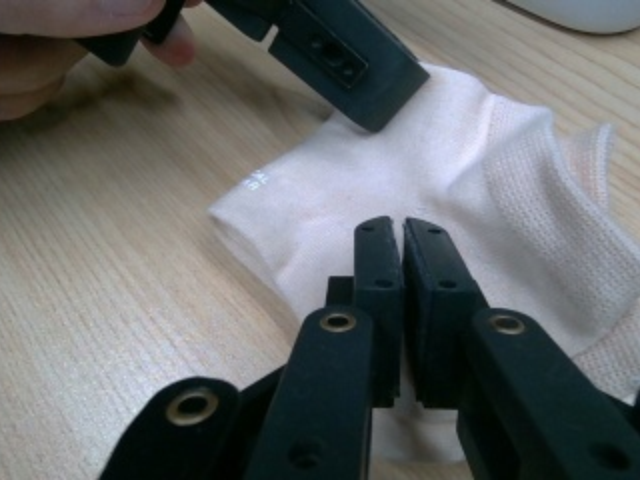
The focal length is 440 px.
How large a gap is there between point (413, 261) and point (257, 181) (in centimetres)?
4.8

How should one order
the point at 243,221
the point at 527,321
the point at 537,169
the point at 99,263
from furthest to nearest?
the point at 99,263 > the point at 243,221 > the point at 537,169 > the point at 527,321

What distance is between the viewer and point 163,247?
133 mm

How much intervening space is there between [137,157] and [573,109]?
14.9 centimetres

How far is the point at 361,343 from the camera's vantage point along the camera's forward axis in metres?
0.062

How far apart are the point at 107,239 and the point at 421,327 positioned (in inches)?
4.14

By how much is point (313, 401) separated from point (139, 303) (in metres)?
0.087

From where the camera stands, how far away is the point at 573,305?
0.260 ft

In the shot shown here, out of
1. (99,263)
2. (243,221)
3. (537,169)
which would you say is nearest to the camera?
(537,169)

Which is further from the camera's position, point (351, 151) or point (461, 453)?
point (351, 151)

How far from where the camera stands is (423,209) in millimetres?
101

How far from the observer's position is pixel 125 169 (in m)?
0.151

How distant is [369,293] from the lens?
71mm

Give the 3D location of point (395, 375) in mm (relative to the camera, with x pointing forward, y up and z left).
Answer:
(73, -23, -13)

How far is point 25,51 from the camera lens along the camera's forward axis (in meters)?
0.135

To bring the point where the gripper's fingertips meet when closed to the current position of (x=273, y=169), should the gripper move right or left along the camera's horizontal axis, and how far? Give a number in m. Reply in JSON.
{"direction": "left", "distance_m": 0.031}

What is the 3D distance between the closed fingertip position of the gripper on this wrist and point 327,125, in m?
0.047

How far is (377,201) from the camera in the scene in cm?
10.4

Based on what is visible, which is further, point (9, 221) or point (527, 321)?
point (9, 221)

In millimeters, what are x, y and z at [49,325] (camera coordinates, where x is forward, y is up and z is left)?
(125, -23, 73)

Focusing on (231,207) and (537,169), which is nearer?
(537,169)

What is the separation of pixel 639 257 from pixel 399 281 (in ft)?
0.156

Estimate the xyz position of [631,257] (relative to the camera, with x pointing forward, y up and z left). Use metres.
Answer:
(0.077, -0.003, -0.059)

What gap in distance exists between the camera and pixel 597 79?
14.5 centimetres

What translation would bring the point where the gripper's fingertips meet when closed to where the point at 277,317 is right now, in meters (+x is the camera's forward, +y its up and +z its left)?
(0.006, -0.014, 0.031)

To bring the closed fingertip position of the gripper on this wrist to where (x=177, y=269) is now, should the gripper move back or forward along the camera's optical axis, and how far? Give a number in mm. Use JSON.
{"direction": "forward", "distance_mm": 18}

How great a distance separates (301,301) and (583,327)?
58 mm
